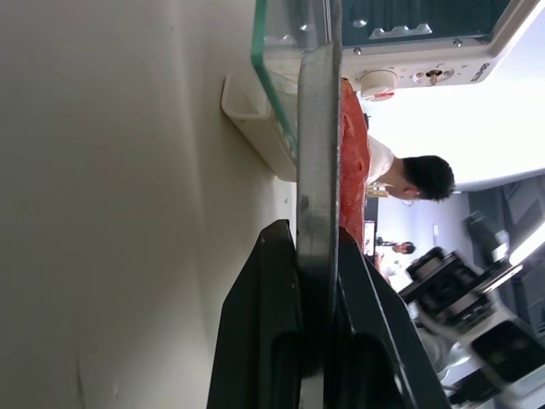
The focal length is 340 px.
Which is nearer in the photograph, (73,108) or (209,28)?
(73,108)

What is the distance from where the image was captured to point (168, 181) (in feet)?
0.34

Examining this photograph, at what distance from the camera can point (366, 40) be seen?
33.9 centimetres

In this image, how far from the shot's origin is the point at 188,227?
11.4cm

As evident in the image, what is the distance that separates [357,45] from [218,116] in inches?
10.39

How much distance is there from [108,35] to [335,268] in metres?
0.08

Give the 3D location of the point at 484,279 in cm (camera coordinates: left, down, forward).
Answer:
(-15.8, 5.5, 24.8)

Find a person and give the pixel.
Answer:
(426, 175)

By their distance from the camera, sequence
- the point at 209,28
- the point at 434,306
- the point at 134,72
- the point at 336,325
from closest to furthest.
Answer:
the point at 336,325 < the point at 134,72 < the point at 209,28 < the point at 434,306

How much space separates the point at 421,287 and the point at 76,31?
0.27 meters

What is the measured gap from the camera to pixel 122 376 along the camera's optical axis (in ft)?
0.28

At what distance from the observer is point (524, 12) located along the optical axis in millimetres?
283

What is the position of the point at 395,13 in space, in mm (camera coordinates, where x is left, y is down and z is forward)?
(-123, -193, 333)

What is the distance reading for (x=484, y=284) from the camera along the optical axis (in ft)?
0.81

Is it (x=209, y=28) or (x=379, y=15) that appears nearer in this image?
(x=209, y=28)

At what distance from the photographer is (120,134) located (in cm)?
8.5

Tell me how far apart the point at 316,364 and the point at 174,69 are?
9.4cm

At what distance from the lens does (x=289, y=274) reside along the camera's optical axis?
0.07 m
